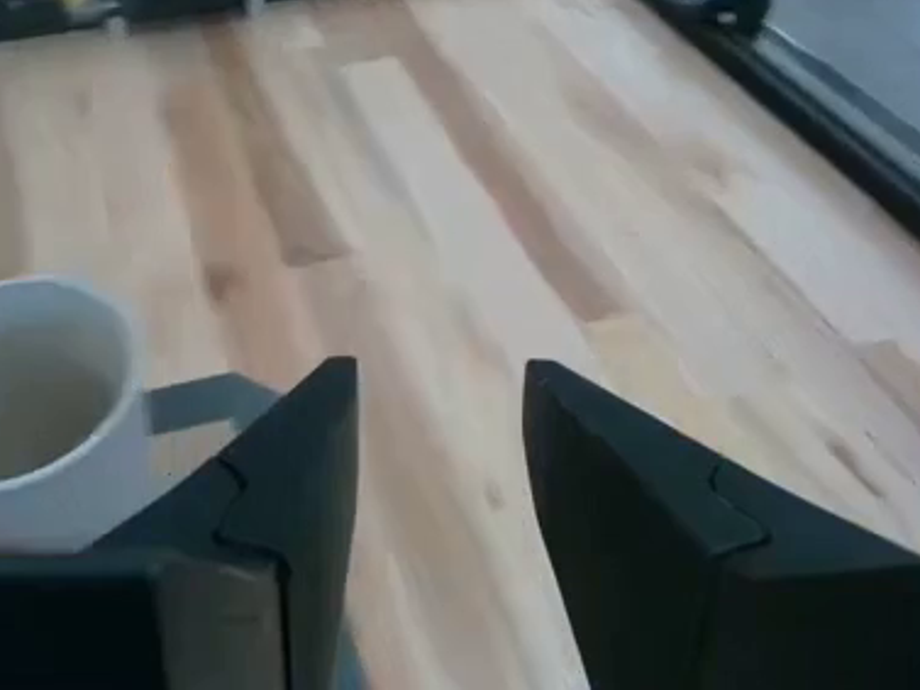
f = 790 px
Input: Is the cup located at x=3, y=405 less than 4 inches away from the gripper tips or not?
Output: No.
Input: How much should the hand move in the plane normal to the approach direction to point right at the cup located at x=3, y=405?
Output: Left: 5.7 inches, down: 3.8 inches.
